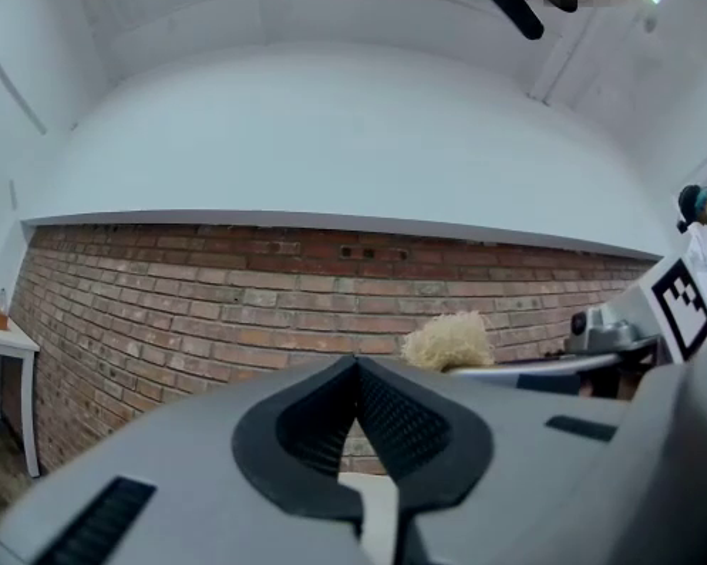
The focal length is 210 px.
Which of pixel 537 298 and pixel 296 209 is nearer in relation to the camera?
pixel 296 209

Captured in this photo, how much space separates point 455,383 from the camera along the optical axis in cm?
8.2

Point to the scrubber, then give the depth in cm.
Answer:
[448,342], 12.1 cm

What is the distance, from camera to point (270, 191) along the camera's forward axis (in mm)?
602

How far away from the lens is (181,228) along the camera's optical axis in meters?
0.699

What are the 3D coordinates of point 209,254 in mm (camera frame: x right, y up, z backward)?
(-513, 89, -679)

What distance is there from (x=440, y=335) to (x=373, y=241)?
63.5 cm

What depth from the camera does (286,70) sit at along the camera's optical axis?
2.840ft

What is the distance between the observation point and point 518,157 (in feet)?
2.510

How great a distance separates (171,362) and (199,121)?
3.340 ft

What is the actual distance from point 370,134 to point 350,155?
0.518ft

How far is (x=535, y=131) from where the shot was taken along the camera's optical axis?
0.879 meters

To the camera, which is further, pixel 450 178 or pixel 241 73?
pixel 241 73

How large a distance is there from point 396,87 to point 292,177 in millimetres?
847

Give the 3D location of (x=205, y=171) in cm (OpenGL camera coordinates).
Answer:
(-53.5, 38.2, -61.4)

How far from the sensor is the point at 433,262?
72.5 cm

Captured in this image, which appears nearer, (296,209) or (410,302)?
(296,209)

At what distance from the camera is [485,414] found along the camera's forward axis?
0.055m
